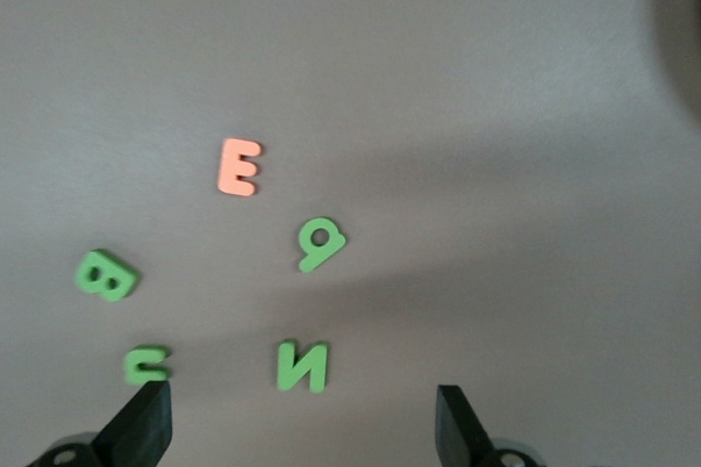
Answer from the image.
Distance from the jaw tips to the green letters at pixel 301,367 along the approach axis? (in millimeters)
=> About 117 millimeters.
How far do I need to slide sideways to line up with the green letters at pixel 301,367? (in millimeters)
=> Should be 9 millimeters left.
